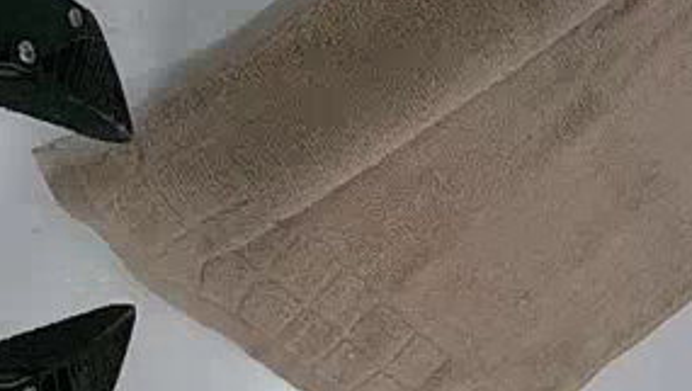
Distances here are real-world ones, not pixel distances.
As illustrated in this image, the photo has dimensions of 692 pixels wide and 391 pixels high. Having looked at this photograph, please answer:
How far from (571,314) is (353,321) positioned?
0.129 m

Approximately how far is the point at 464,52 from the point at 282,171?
9.2 centimetres

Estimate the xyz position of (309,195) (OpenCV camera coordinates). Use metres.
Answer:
(-0.017, 0.000, 0.239)

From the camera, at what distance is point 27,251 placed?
0.231 meters

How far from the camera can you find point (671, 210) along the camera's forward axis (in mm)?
290

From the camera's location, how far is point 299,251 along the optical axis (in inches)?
10.05

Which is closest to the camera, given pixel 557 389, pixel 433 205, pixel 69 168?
pixel 69 168

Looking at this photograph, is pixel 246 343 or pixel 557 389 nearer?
pixel 246 343

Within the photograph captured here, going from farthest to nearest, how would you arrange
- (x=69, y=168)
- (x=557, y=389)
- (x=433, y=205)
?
(x=557, y=389) > (x=433, y=205) > (x=69, y=168)

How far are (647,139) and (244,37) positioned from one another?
0.203 meters

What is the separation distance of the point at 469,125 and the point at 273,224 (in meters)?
0.102

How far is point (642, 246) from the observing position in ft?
0.968

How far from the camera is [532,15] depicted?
22.7 centimetres

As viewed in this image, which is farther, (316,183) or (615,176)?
(615,176)

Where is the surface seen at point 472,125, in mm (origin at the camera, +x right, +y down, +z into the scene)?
(58, -32, 249)

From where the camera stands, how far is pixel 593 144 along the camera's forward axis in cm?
26.5

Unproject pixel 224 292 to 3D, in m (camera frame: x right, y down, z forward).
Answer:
(-0.060, 0.048, 0.255)

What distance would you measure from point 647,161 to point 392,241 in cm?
13.7

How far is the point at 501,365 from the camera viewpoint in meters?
0.310

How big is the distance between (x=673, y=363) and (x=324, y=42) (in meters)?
0.302

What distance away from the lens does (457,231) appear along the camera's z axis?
0.268m

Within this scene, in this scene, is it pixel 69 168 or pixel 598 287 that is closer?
pixel 69 168

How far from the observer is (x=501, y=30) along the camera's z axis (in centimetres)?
22.7
